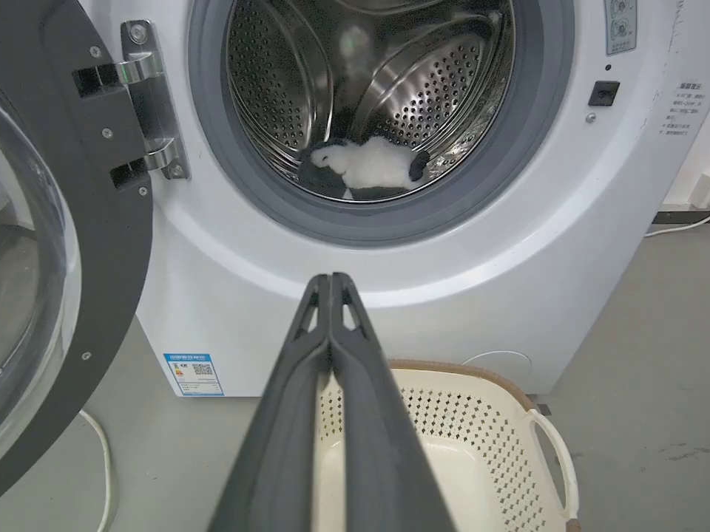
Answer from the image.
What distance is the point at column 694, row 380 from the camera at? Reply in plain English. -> Estimated at 66.1 centimetres.
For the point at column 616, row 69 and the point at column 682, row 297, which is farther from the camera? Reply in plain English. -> Farther: the point at column 682, row 297
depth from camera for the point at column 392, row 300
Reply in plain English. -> The camera is 46.2 centimetres from the point at column 392, row 300.
